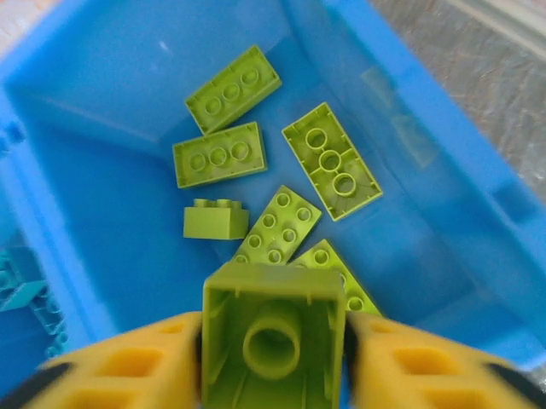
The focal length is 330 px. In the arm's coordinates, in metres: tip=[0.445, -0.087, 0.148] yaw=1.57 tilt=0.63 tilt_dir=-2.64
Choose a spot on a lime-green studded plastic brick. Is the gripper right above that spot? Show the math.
Lime-green studded plastic brick: at (274, 319)
Where the gripper would land: (277, 327)
Gap right in the picture ~ 0.004 m
Gap up in the picture ~ 0.007 m
Picture right, in the arm's axes = (cos(yaw), sin(yaw)) = (cos(1.57), sin(1.57)) = (0.001, 1.000)
Picture up, in the arm's axes = (-sin(yaw), cos(yaw)) = (-1.000, 0.001)
Move = gap right * picture right + gap up * picture up = 0.004 * (0.001, 1.000) + 0.007 * (-1.000, 0.001) = (-0.007, 0.004) m
Target = tip + move = (0.445, -0.087) + (-0.007, 0.004) = (0.438, -0.083) m
Length of the move = sqrt((-0.007)**2 + 0.004**2) = 0.008 m
Lined up (within 0.02 m)? 0.008 < 0.02, so yes
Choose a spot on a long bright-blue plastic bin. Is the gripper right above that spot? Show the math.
Long bright-blue plastic bin: at (446, 251)
Where the gripper would land: (277, 327)
Gap right in the picture ~ 0.060 m
Gap up in the picture ~ 0.016 m
Picture right, in the arm's axes = (cos(yaw), sin(yaw)) = (cos(1.57), sin(1.57)) = (0.001, 1.000)
Picture up, in the arm's axes = (-sin(yaw), cos(yaw)) = (-1.000, 0.001)
Move = gap right * picture right + gap up * picture up = 0.060 * (0.001, 1.000) + 0.016 * (-1.000, 0.001) = (-0.016, 0.060) m
Target = tip + move = (0.445, -0.087) + (-0.016, 0.060) = (0.429, -0.027) m
Length of the move = sqrt((-0.016)**2 + 0.060**2) = 0.062 m
Lined up (within 0.02 m)? 0.062 >= 0.02, so no
